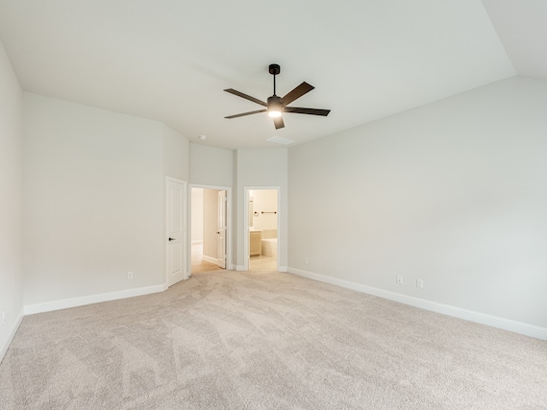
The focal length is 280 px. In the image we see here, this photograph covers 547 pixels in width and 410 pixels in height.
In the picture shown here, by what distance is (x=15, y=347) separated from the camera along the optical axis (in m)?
2.85

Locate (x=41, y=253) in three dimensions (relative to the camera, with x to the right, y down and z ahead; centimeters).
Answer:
(-312, 66, 383)

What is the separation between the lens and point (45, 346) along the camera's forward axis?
9.40 ft

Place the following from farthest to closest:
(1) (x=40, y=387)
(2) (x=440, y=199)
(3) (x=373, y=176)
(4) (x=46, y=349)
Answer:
(3) (x=373, y=176) > (2) (x=440, y=199) > (4) (x=46, y=349) > (1) (x=40, y=387)

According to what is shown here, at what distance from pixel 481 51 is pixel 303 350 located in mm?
3388

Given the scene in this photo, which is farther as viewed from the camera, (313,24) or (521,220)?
(521,220)

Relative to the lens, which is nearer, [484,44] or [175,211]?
[484,44]

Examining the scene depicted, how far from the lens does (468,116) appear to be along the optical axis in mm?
3477

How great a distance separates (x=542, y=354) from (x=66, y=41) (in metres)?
5.37

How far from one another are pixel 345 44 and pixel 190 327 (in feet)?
11.3

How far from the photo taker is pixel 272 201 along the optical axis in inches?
373

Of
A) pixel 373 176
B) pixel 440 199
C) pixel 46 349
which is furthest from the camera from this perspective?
pixel 373 176

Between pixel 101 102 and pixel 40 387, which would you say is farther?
pixel 101 102

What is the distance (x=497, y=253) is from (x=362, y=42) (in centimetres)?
287

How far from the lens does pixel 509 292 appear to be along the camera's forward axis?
3.12m

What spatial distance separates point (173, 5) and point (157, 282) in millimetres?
4059

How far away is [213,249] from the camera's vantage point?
7380mm

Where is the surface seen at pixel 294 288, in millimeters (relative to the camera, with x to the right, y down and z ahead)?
(385, 1499, 4948)

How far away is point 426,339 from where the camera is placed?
2.95 m

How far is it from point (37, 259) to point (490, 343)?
18.3 ft

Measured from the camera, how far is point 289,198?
6.39m

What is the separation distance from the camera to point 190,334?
309cm

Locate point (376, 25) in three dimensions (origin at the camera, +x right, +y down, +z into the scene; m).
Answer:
(0.86, -1.50, 2.28)
